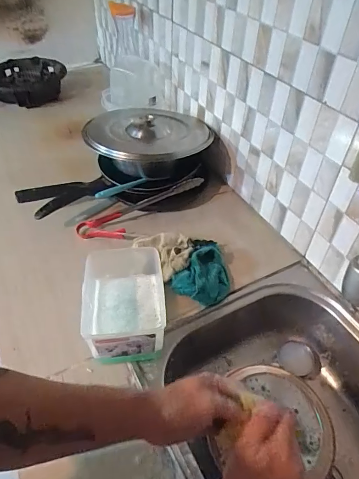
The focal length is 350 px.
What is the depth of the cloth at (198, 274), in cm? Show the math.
Opposite edges: (216, 243), (184, 296)
Actual size ≈ 12.0 cm
Size in the image = √((216 − 184)² + (296 − 243)²) = 62 px
Distance = focal length × actual size ÷ size in the image = 350 × 12.0 ÷ 62 = 67.7 cm
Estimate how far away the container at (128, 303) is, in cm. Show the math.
Opposite edges: (121, 248), (121, 360)
Actual size ≈ 18.7 cm
Size in the image = 360 − 248 = 112 px
Distance = focal length × actual size ÷ size in the image = 350 × 18.7 ÷ 112 = 58.4 cm
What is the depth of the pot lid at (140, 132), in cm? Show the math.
Opposite edges: (81, 134), (214, 134)
Actual size ≈ 32.4 cm
Size in the image = 214 − 81 = 133 px
Distance = focal length × actual size ÷ size in the image = 350 × 32.4 ÷ 133 = 85.3 cm
